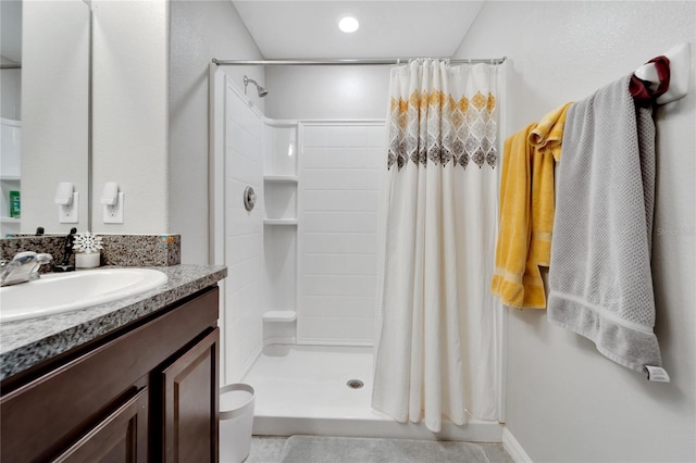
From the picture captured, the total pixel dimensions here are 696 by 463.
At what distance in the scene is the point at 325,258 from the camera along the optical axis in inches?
91.5

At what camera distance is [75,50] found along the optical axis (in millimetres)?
1072

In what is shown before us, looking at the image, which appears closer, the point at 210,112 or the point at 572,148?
the point at 572,148

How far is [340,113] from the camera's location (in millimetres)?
2391

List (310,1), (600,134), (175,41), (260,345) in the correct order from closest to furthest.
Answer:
(600,134)
(175,41)
(310,1)
(260,345)

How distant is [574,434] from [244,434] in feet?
4.26

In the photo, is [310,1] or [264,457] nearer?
[264,457]

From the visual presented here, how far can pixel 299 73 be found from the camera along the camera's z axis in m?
2.38

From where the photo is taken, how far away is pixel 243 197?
183cm

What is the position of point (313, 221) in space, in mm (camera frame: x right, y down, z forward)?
(-281, -85, 2309)

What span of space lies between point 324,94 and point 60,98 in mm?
1743

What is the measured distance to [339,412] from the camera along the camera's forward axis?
1507mm

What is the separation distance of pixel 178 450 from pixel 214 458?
0.94 feet

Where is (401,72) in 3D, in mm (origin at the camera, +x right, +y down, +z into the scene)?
(280, -828, 1461)

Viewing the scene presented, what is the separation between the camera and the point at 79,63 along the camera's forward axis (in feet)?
3.56

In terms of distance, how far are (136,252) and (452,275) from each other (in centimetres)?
138

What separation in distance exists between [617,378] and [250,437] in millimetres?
1428

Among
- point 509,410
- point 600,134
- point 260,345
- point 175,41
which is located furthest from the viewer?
point 260,345

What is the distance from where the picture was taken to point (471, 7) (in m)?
1.69

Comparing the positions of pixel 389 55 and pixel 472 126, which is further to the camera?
pixel 389 55

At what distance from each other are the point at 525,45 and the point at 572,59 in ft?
1.20

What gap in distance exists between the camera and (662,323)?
0.71 metres

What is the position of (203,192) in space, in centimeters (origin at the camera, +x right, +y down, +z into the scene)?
(-72, -19, 140)
